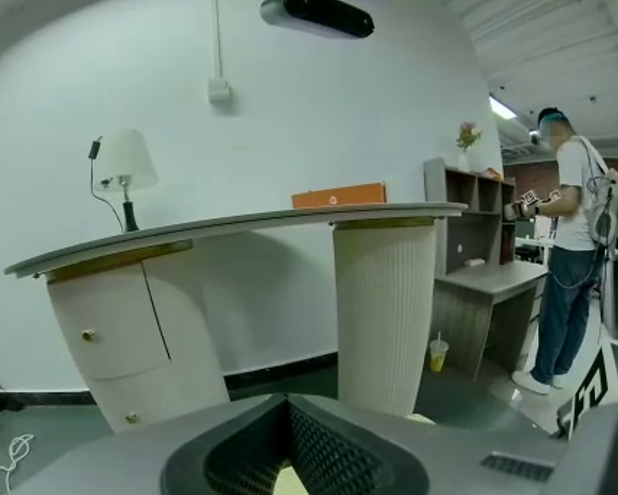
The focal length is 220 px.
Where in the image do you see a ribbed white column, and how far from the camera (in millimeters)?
(382, 310), 514 millimeters

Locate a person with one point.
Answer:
(572,252)

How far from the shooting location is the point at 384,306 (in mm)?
511

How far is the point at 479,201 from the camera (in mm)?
1119

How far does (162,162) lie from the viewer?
29.31 inches

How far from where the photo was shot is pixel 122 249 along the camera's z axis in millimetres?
279

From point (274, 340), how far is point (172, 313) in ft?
2.024

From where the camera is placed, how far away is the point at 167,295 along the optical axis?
39.2 cm

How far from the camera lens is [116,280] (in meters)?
0.313

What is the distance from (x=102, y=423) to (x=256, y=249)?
1139 millimetres

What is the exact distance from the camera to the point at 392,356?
52.0 centimetres

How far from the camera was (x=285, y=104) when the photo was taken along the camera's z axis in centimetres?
88.1

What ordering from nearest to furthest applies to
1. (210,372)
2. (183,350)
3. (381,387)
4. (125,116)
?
(183,350), (210,372), (381,387), (125,116)

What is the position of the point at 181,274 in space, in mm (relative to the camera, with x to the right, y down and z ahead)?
(-285, 53, 440)

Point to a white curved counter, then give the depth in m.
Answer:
[230,226], 0.353 m

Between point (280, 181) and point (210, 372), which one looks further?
point (280, 181)

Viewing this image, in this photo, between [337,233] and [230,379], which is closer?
[337,233]

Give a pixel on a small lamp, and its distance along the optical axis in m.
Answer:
(126, 159), 0.520 m

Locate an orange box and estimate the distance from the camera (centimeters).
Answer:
(339, 194), 55.2 centimeters

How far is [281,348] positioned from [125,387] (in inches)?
28.08

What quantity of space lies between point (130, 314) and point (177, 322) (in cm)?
10.4

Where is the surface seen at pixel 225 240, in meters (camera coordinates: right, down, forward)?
(-0.330, -0.032, 0.833)
